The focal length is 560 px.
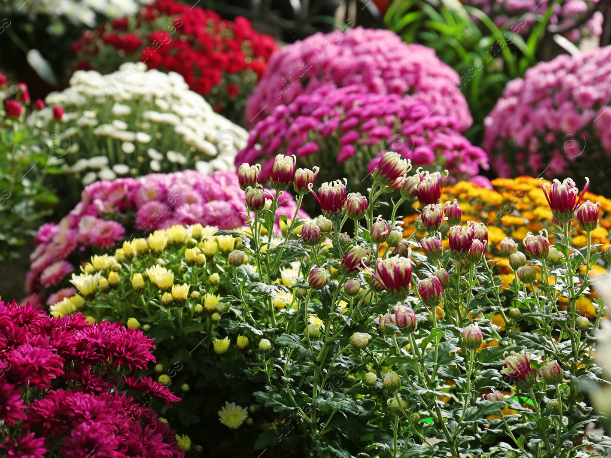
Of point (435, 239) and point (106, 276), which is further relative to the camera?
point (106, 276)

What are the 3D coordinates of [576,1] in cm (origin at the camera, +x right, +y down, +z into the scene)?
(307, -258, 634)

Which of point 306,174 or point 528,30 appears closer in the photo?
point 306,174

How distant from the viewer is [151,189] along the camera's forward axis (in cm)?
286

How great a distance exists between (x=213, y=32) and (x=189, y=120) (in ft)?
8.76

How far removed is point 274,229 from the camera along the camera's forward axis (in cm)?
257

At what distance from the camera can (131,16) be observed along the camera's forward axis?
636cm

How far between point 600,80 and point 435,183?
3329 millimetres

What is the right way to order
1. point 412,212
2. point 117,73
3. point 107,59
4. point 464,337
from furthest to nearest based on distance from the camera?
1. point 107,59
2. point 117,73
3. point 412,212
4. point 464,337

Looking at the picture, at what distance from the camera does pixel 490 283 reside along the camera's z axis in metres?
1.59

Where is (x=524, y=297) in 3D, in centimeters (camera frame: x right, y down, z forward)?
(61, 19, 157)

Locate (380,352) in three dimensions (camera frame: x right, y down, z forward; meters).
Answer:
(0.20, 0.34, 1.53)

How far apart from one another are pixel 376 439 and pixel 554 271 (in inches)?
26.6

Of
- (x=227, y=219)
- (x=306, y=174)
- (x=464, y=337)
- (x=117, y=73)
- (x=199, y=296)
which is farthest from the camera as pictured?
(x=117, y=73)

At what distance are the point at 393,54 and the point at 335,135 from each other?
1.25 meters

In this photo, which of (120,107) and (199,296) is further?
(120,107)

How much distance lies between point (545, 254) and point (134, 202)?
7.18 ft

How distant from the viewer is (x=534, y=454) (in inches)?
56.9

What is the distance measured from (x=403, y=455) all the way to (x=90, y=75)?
416 cm

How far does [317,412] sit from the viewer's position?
1649 mm

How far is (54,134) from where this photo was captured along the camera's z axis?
3.96m

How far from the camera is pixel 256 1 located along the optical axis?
8942mm

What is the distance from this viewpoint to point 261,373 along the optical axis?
67.7 inches
